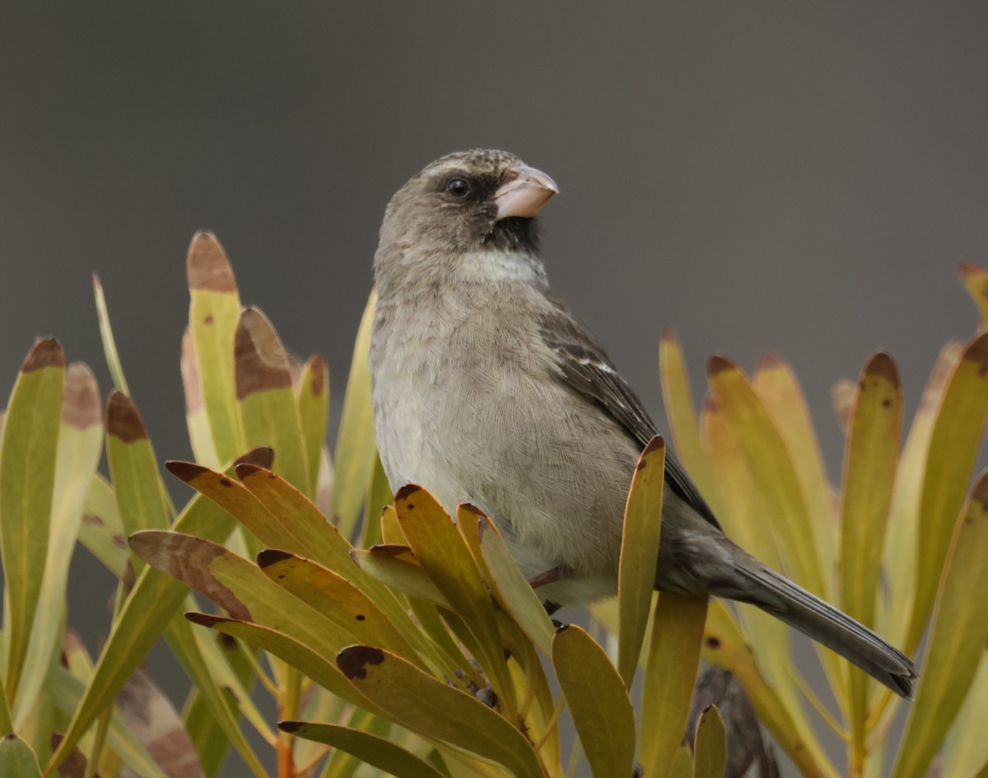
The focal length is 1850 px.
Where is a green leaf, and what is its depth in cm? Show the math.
Location: (866, 513)
Edge pixels: (851, 761), (878, 356)
Span in pixels = √((878 − 851)² + (761 − 356)²) = 406 px
Actual span ≈ 7.3 cm
Distance = focal length × actual span ÷ span in pixels = 1850 × 7.3 ÷ 406 = 33.3 cm
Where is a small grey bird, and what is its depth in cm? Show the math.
Location: (539, 407)
Edge pixels: (381, 225), (903, 695)
Span in pixels = √((903 − 381)² + (695 − 225)²) = 702 px
Actual span ≈ 15.5 cm
Distance = focal length × actual span ÷ span in pixels = 1850 × 15.5 ÷ 702 = 40.8 cm
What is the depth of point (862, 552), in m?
0.334
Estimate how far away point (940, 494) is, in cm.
32.2
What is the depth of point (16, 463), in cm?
29.8
